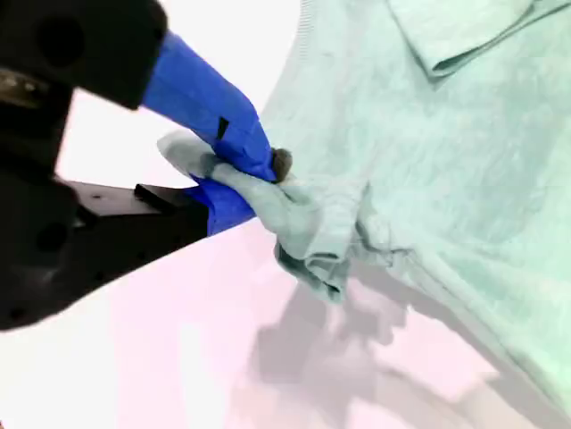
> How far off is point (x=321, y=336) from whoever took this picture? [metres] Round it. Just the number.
0.14
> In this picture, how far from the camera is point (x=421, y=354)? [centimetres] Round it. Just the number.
11
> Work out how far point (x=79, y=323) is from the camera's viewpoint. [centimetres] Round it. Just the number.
25
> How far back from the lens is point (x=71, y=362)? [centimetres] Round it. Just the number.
26
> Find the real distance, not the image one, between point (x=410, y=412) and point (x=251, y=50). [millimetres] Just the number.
161
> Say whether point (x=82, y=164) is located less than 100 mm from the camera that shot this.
no
